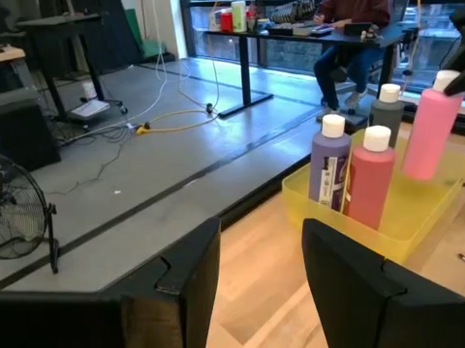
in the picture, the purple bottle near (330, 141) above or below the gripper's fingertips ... above
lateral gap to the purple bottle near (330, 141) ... right 5 inches
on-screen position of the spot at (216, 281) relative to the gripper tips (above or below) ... below
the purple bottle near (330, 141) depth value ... 16 inches
